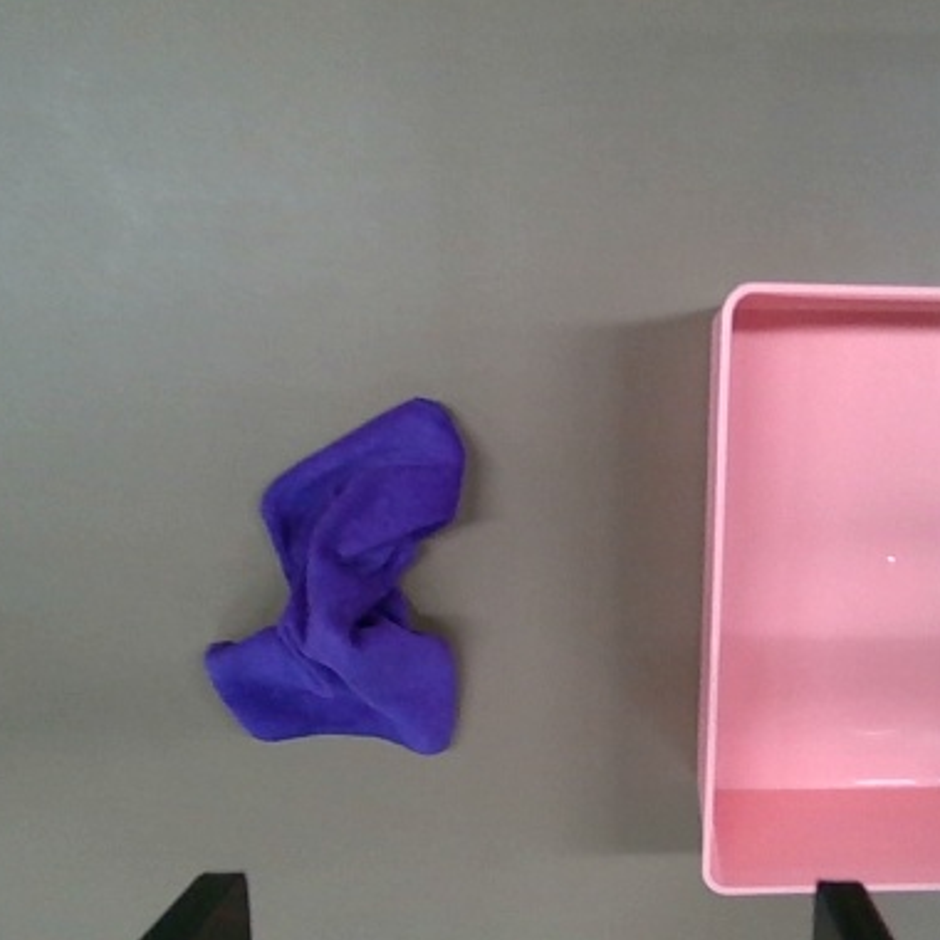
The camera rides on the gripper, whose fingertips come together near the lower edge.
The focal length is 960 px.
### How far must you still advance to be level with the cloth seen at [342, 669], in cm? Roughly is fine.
Around 36 cm

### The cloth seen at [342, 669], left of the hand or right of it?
Left

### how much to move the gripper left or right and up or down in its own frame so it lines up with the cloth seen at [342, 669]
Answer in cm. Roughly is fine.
Left 13 cm and down 5 cm

